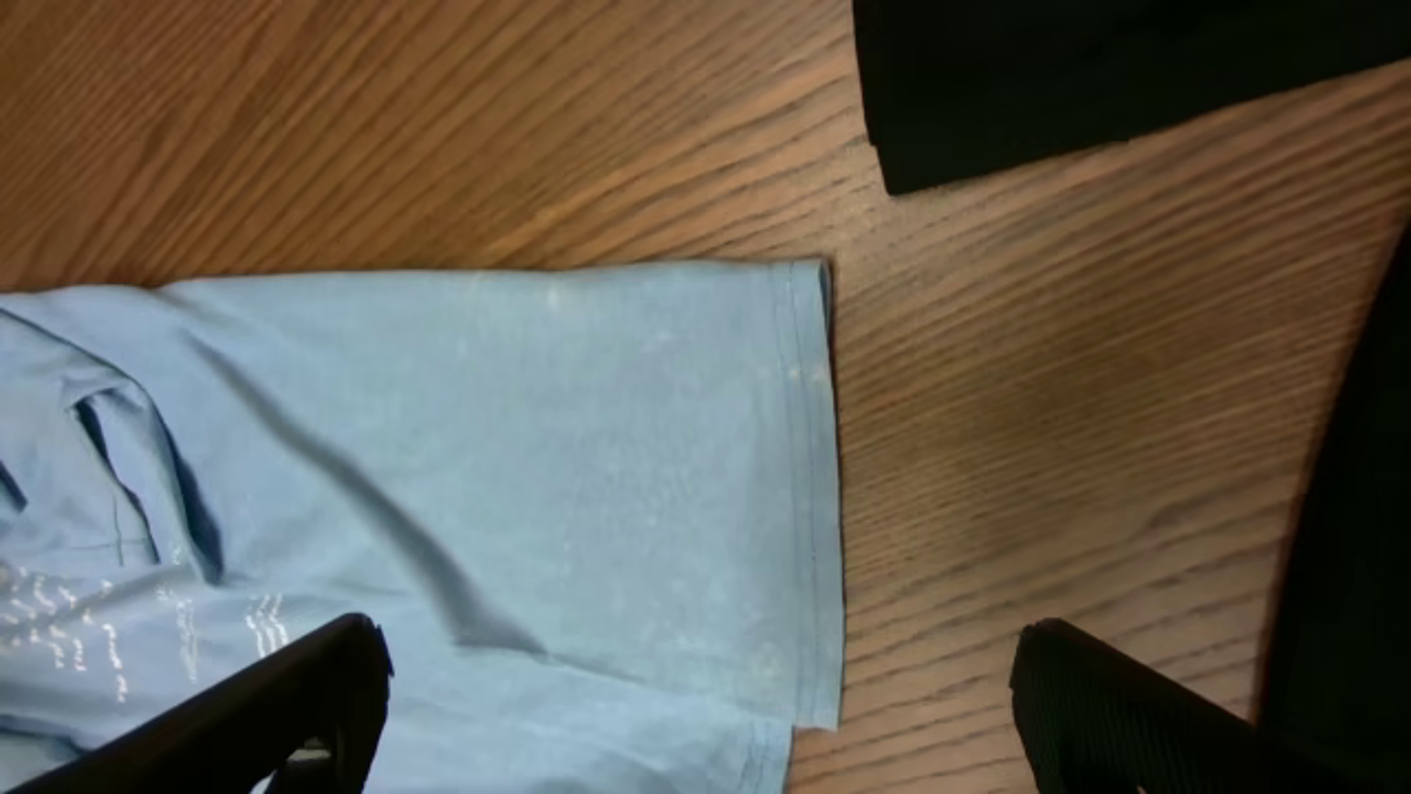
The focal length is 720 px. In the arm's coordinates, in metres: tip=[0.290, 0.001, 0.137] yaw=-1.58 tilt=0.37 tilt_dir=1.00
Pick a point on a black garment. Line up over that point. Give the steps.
Black garment: pixel (1006, 80)
Spot straight below the gripper: (844, 403)
Error right in the picture ≈ 0.040 m
Error up in the picture ≈ 0.095 m
Picture right, in the arm's axes = (cos(yaw), sin(yaw)) = (cos(-1.58), sin(-1.58)) = (-0.009, -1.000)
Picture up, in the arm's axes = (-sin(yaw), cos(yaw)) = (1.000, -0.009)
Move = error right * picture right + error up * picture up = 0.040 * (-0.009, -1.000) + 0.095 * (1.000, -0.009) = (0.095, -0.041) m
Target = tip + move = (0.290, 0.001) + (0.095, -0.041) = (0.385, -0.040) m
Length of the move = sqrt(0.095^2 + (-0.041)^2) = 0.103 m
Already lined up (within 0.02 m)? 0.103 >= 0.02, so no
